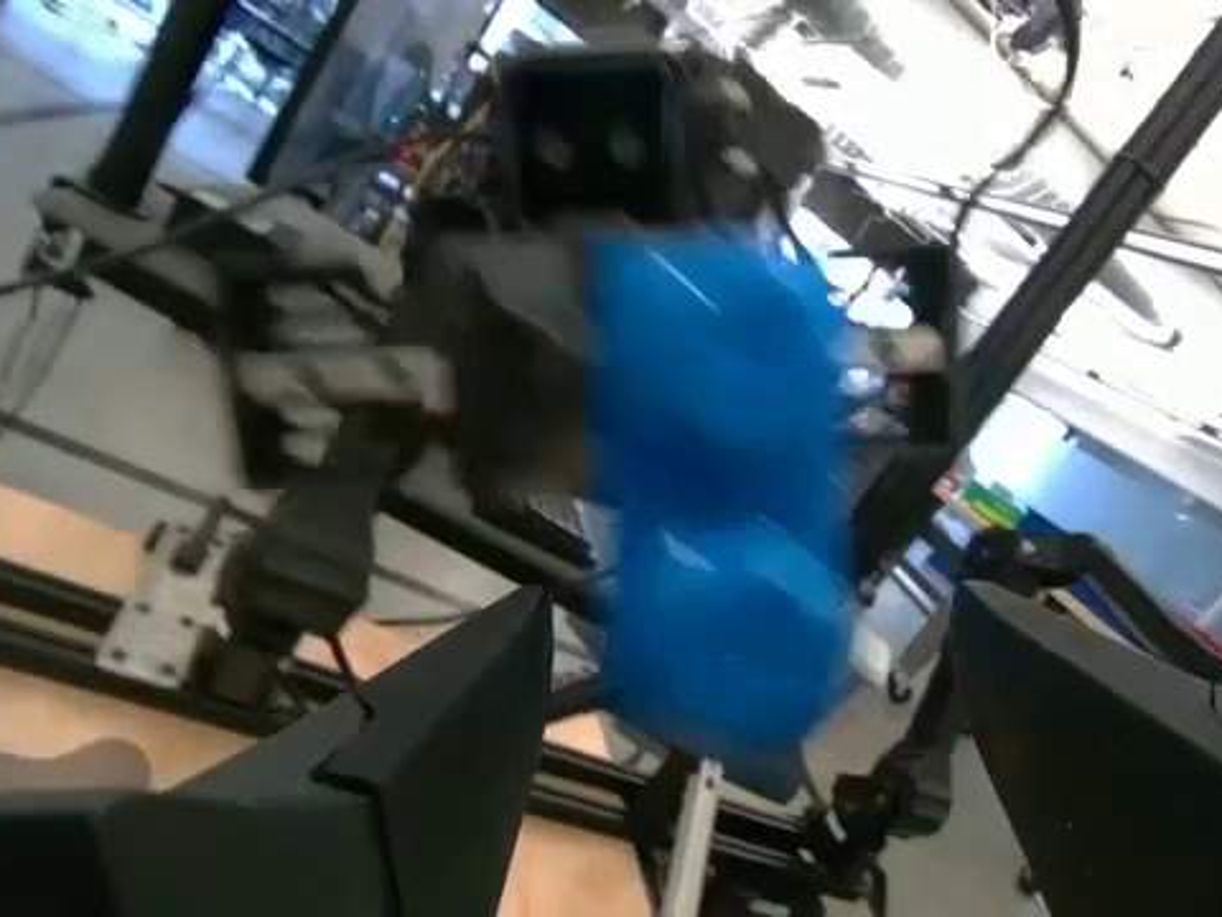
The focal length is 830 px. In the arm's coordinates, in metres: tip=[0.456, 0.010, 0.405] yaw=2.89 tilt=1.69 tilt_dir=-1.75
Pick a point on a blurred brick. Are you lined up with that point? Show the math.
Blurred brick: at (716, 510)
Going straight down, the gripper lands at: (747, 610)
Gap right in the picture ≈ -0.011 m
Gap up in the picture ≈ -0.003 m
Picture right, in the arm's axes = (cos(yaw), sin(yaw)) = (cos(2.89), sin(2.89)) = (-0.969, 0.249)
Picture up, in the arm's axes = (-sin(yaw), cos(yaw)) = (-0.249, -0.969)
Move = gap right · picture right + gap up · picture up = -0.011 · (-0.969, 0.249) + (-0.003) · (-0.249, -0.969) = (0.011, 0.000) m
New position = tip + move = (0.456, 0.010) + (0.011, 0.000) = (0.467, 0.010) m
Length of the move = √(0.011² + 0.000²) = 0.011 m
Lined up (within 0.02 m)? 0.011 < 0.02, so yes
